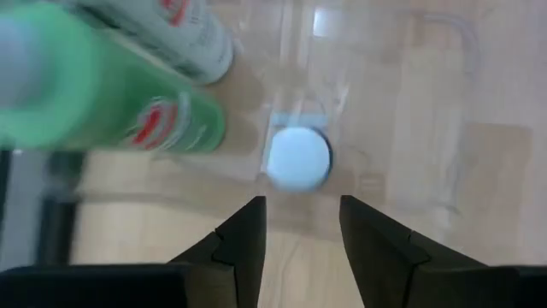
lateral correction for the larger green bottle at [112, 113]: Left: 66 mm.
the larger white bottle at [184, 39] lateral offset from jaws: Left: 59 mm.
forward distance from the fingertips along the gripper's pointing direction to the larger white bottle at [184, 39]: 62 mm.
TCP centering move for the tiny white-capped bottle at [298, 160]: Left: 1 mm / up: 18 mm.
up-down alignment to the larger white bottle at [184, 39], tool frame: Up: 64 mm.
